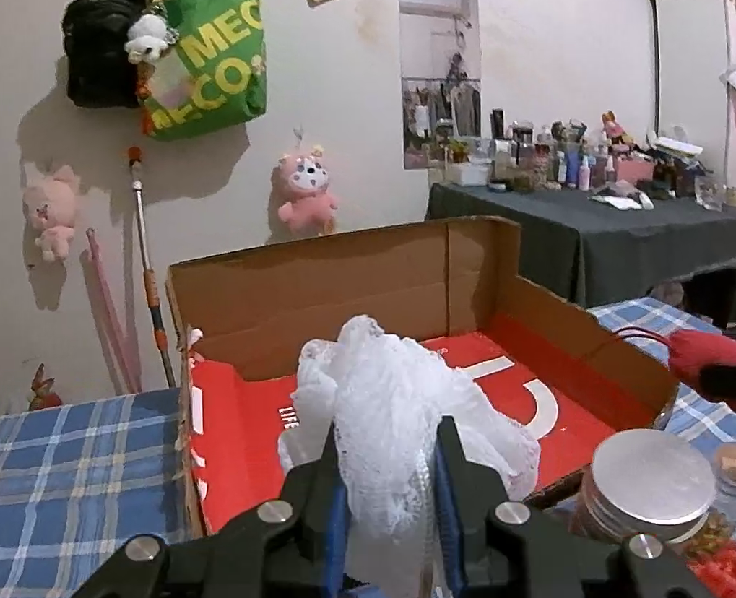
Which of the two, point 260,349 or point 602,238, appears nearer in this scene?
point 260,349

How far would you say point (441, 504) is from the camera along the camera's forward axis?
85mm

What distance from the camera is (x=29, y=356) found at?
1.14m

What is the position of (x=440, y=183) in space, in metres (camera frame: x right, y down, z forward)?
(0.235, -0.377, 1.397)

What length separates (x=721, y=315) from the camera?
4.521 ft

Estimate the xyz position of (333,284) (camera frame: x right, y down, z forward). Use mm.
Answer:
(-34, -14, 437)

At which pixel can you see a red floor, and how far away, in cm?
(535, 393), 39.6 cm

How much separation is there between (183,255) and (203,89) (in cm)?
50.6

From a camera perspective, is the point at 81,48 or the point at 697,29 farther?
the point at 697,29

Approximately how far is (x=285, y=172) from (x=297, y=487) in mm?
1210

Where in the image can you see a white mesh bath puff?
[391, 407]

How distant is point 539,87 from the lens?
143.0 centimetres

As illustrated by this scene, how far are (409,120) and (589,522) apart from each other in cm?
135.9

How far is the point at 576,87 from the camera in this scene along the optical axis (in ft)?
4.84

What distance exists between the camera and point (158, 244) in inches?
47.28

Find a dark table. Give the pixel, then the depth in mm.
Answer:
(599, 235), 851 mm

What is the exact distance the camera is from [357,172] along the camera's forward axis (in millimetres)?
1339

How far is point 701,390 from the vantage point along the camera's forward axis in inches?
6.97

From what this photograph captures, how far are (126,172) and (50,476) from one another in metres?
1.03

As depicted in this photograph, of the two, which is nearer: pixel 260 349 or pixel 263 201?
pixel 260 349

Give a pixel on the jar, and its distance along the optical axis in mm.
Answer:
(651, 479), 135 mm
